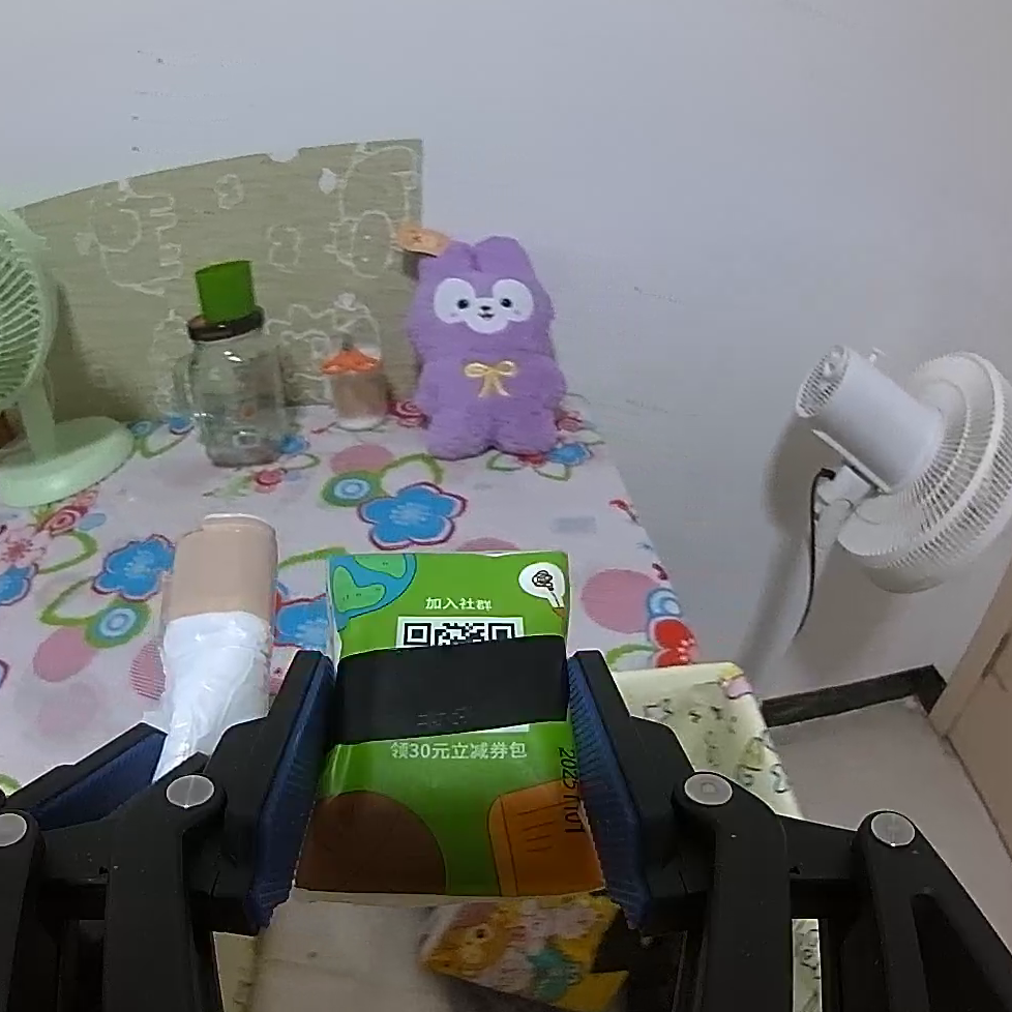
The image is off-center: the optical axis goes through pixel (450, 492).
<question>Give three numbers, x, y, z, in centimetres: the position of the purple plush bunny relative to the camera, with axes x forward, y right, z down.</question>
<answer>(55.2, 2.8, -16.4)</answer>
